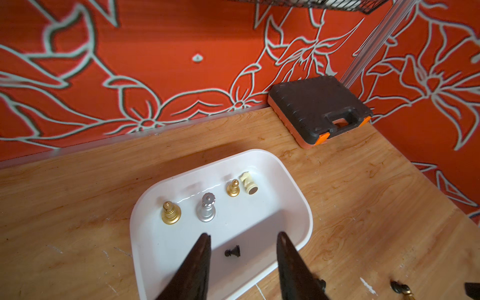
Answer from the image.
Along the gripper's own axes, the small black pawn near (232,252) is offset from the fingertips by 2 cm left, 17 cm down and 10 cm forward.
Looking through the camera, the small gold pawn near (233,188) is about 31 cm away.
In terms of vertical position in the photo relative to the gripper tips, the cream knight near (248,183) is further up.
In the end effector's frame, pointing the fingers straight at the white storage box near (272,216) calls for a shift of 6 cm right and 16 cm down.
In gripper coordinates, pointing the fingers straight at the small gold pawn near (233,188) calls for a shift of 2 cm left and 12 cm down.
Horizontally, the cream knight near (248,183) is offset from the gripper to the right.
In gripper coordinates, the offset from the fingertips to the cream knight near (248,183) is 1 cm right, 12 cm down and 20 cm forward.
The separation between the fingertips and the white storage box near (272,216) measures 24 cm.
